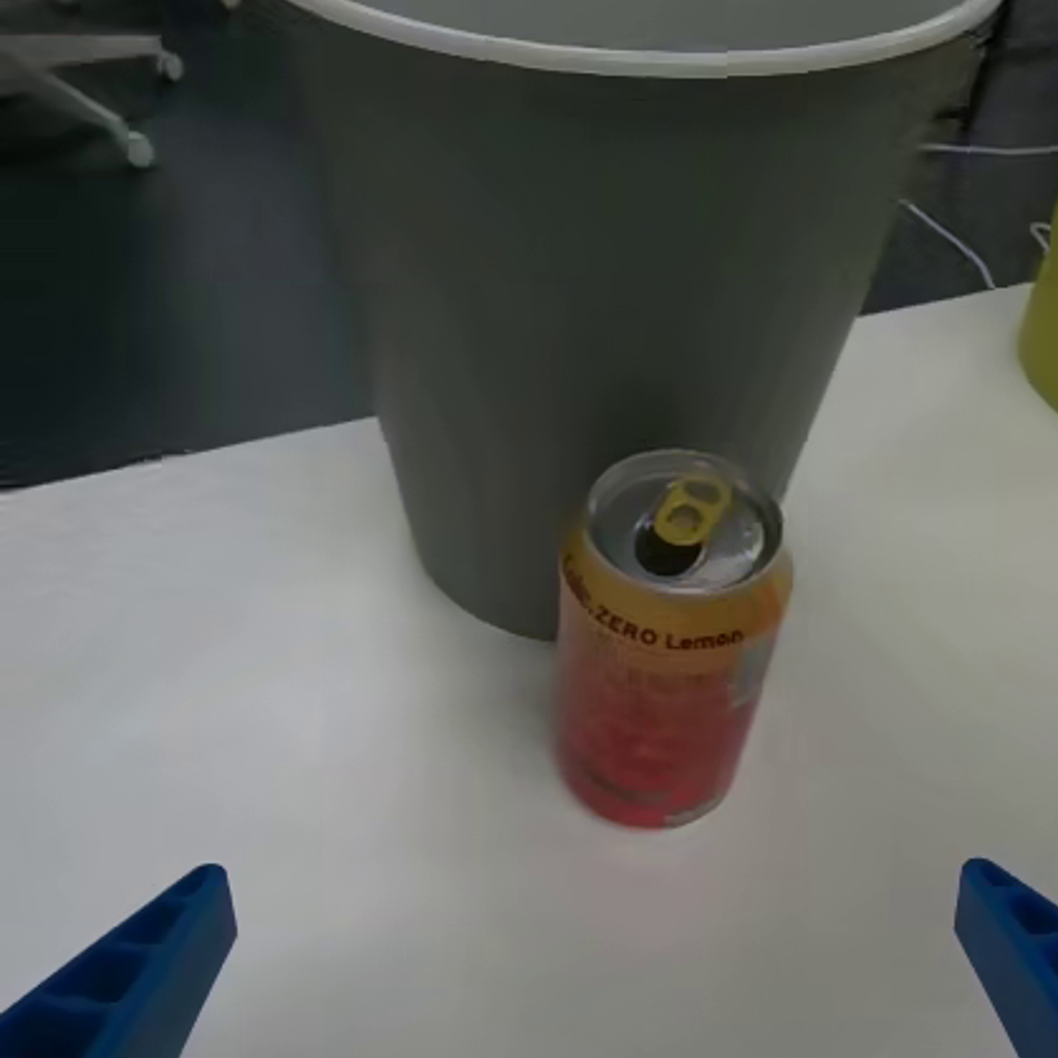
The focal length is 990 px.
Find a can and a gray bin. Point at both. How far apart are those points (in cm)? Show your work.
Can: at (670, 599), depth: about 25.1 cm
Gray bin: at (579, 145), depth: about 21.9 cm
Difference across the image: about 10.3 cm
Depth difference = 25.1 - 21.9 = 3.2 cm
Straight-line distance = sqrt(difference across the image^2 + depth difference^2) = sqrt(10.3^2 + 3.2^2) = 10.8 cm
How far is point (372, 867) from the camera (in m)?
0.327
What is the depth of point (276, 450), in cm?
45.1
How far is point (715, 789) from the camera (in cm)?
32.8
